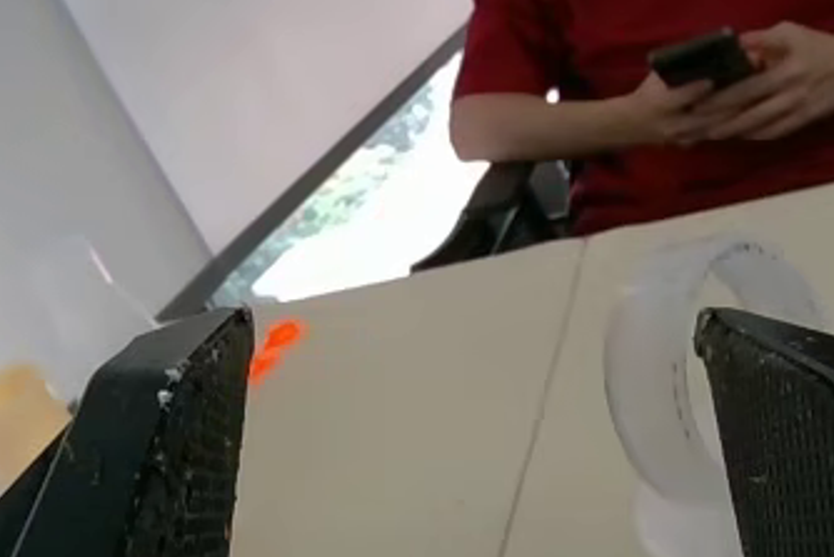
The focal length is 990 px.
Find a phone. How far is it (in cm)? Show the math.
Pixel: (700, 56)
Edge pixels: (660, 79), (745, 51)
Span in pixels = sqrt((745 - 660)^2 + (79 - 51)^2) = 89 px
True span: about 7.6 cm
Depth = focal length * true span / span in pixels = 990 * 7.6 / 89 = 84.5 cm
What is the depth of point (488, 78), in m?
1.13
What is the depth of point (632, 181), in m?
1.03
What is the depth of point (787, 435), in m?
0.08
